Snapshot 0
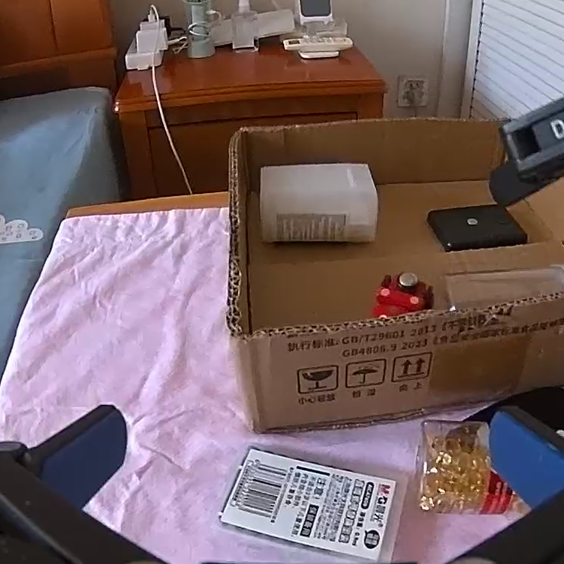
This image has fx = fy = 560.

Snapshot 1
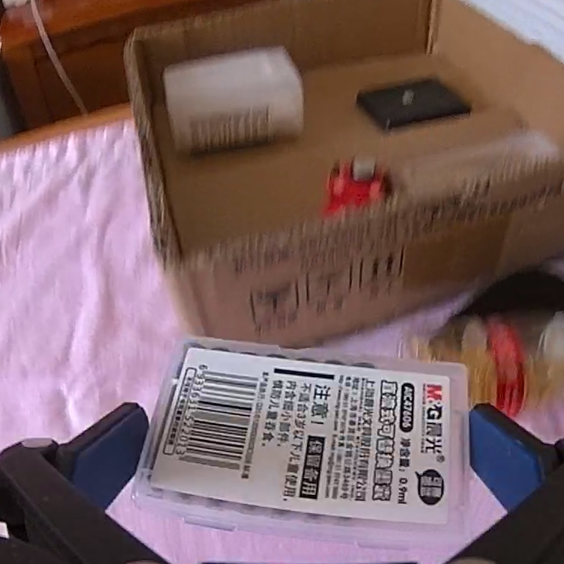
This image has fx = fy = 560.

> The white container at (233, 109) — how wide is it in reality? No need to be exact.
roughly 83 millimetres
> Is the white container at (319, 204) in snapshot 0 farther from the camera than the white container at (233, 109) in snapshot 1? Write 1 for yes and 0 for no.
1
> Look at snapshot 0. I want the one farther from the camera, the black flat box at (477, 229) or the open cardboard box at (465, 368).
the black flat box
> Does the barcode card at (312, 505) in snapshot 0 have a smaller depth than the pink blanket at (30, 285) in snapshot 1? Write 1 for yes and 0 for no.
1
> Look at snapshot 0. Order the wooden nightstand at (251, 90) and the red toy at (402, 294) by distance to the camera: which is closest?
the red toy
